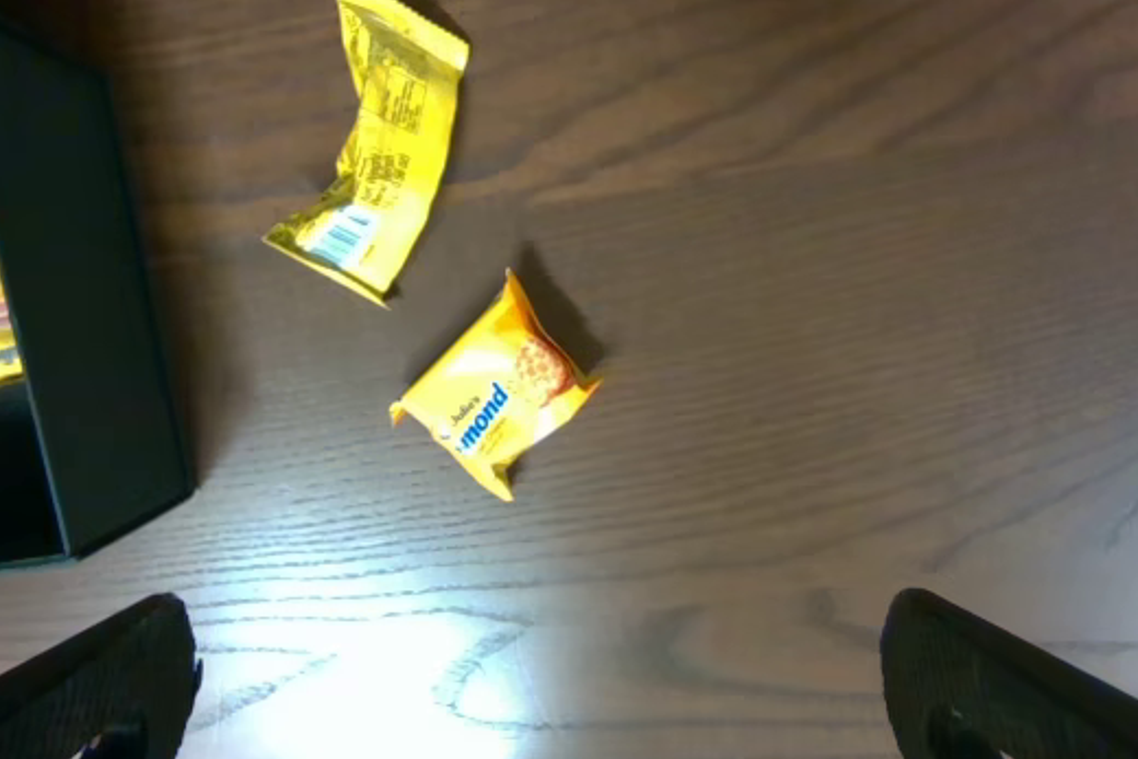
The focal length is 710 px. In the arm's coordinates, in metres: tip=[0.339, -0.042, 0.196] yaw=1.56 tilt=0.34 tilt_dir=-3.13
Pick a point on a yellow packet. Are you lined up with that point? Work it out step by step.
Yellow packet: at (502, 390)
Where the gripper would land: (533, 432)
Gap right in the picture ≈ -0.012 m
Gap up in the picture ≈ 0.017 m
Picture right, in the arm's axes = (cos(yaw), sin(yaw)) = (cos(1.56), sin(1.56)) = (0.011, 1.000)
Picture up, in the arm's axes = (-sin(yaw), cos(yaw)) = (-1.000, 0.011)
Move = gap right · picture right + gap up · picture up = -0.012 · (0.011, 1.000) + 0.017 · (-1.000, 0.011) = (-0.017, -0.012) m
Goal = tip + move = (0.339, -0.042) + (-0.017, -0.012) = (0.322, -0.054) m
Length of the move = √((-0.017)² + (-0.012)²) = 0.021 m
Lined up (within 0.02 m)? 0.021 ≥ 0.02, so no
